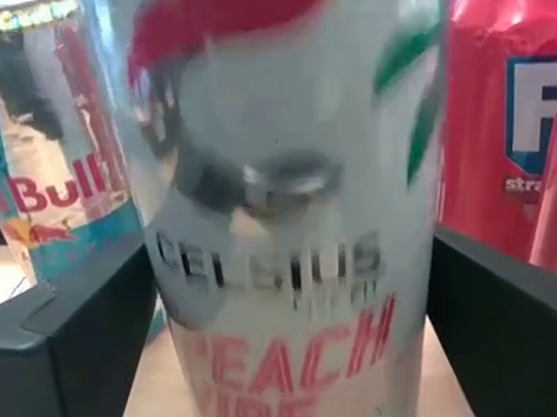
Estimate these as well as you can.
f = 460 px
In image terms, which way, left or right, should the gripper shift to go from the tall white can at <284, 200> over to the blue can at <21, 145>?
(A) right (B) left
(B)
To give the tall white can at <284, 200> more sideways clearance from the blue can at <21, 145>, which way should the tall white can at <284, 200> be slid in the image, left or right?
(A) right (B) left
(A)
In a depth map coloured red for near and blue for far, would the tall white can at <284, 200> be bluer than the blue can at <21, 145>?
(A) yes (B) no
(B)
